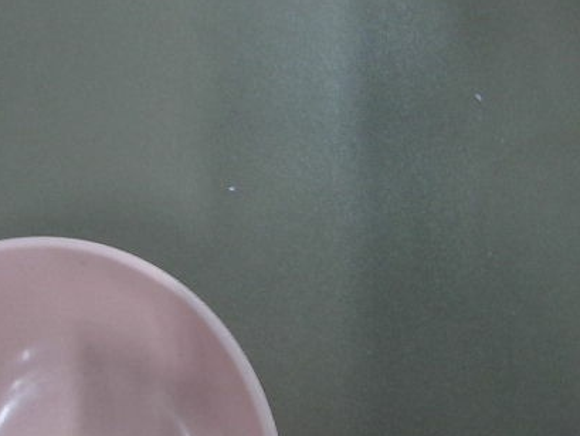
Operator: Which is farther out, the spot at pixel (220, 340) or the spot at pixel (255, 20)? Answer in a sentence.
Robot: It would be the spot at pixel (255, 20).
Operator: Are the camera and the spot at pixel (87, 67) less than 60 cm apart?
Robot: Yes.
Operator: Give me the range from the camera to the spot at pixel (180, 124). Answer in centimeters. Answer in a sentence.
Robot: The camera is 24.3 cm from the spot at pixel (180, 124).
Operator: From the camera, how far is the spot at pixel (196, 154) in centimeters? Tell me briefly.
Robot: 23.8 cm from the camera.
